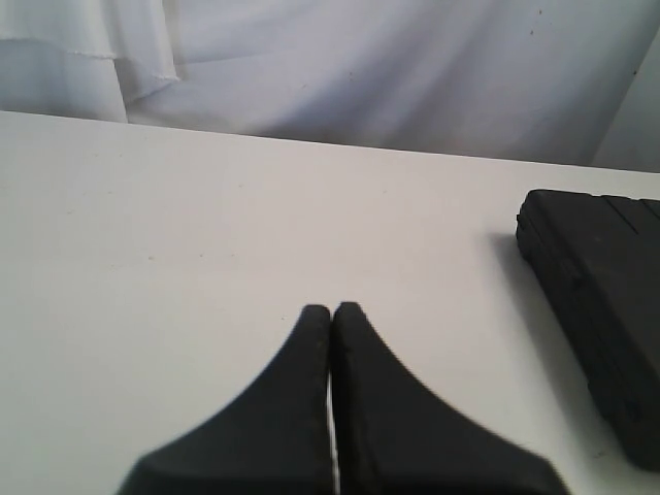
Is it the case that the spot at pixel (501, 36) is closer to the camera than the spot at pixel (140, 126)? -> No.
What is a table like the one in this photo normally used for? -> It is used for putting things on or working at.
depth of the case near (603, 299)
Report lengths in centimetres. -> 34.9
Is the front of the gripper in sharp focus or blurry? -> A bit blurry
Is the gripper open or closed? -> The gripper is closed, with its two fingers meeting in the middle.
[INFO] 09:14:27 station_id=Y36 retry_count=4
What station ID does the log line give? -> Y36
